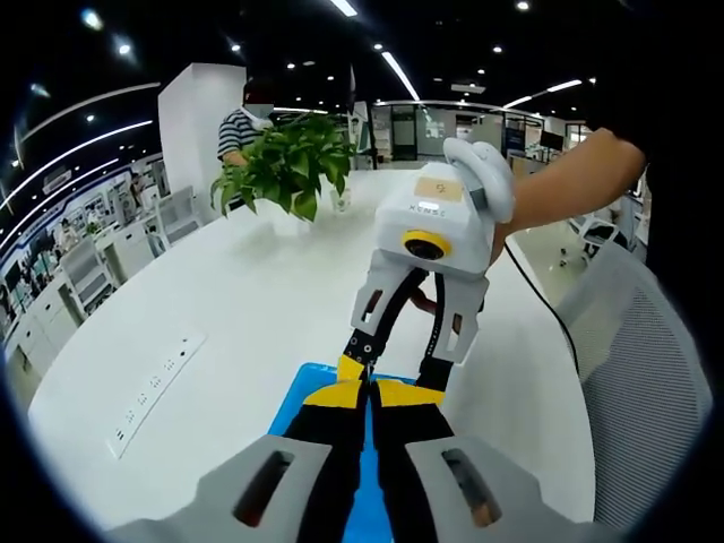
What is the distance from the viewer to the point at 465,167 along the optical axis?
0.397ft

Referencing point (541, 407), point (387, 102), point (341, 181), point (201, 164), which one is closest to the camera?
point (541, 407)

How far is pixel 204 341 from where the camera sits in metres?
0.321

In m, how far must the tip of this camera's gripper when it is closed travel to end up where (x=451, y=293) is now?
0.084

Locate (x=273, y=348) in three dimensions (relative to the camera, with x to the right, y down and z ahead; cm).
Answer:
(-13.4, 10.9, 31.1)

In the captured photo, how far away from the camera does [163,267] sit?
0.581 metres

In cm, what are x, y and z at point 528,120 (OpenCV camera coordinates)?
(419.1, -394.6, 417.2)

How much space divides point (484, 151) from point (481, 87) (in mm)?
6228

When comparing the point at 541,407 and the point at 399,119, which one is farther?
the point at 399,119

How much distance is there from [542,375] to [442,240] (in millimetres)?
266

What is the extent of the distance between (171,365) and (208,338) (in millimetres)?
87

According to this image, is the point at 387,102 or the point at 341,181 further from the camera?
the point at 387,102

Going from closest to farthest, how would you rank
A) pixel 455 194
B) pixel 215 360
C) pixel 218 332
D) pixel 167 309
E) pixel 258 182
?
pixel 455 194, pixel 215 360, pixel 218 332, pixel 167 309, pixel 258 182

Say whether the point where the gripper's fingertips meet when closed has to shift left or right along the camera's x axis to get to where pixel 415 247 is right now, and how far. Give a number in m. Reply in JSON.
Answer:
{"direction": "right", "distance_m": 0.024}

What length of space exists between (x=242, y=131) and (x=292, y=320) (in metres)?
1.256

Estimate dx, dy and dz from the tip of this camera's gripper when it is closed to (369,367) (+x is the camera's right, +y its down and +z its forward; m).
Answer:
(-0.002, 0.011, 0.052)

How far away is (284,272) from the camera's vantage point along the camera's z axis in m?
0.491

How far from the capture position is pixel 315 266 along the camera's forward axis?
50.3cm

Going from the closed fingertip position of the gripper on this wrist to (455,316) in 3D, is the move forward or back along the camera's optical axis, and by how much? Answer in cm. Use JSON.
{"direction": "forward", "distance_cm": 4.3}

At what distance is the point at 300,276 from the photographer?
1.553ft

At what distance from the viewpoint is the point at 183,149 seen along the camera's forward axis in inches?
81.39

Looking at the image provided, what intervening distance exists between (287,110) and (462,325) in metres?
5.653

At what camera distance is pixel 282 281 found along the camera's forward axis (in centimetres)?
46.2

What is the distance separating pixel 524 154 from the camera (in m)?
4.407

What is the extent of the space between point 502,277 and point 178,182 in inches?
142.71

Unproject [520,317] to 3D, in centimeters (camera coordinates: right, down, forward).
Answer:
(24.7, 7.1, 32.2)
